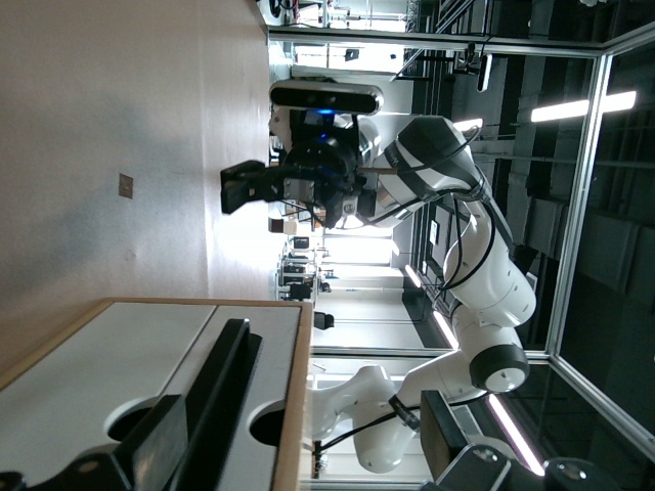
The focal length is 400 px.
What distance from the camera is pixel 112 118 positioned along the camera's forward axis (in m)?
0.40

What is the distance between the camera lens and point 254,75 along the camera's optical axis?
45.49 inches

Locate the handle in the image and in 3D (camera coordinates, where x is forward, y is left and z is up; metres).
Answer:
(220,394), at (0.226, 0.063, -0.083)

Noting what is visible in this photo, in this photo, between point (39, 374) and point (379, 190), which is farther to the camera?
point (379, 190)

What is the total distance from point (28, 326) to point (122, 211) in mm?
164

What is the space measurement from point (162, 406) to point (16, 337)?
0.22 meters

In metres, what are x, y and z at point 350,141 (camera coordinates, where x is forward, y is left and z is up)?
(0.481, -0.024, 0.131)

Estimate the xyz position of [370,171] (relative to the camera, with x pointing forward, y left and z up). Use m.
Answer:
(0.519, -0.053, 0.103)

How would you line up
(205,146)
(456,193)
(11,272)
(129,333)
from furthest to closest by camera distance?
(205,146)
(456,193)
(129,333)
(11,272)

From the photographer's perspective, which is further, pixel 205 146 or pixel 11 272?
pixel 205 146

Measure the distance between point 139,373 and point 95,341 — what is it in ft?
0.23

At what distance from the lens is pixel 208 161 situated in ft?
2.38

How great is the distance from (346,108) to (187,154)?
1.021ft

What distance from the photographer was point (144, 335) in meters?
0.33

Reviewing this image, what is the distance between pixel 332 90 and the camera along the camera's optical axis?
0.42 metres

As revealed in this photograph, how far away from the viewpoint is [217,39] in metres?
0.76

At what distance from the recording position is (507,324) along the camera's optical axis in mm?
717

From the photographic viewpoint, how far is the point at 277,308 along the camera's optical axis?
0.38 metres
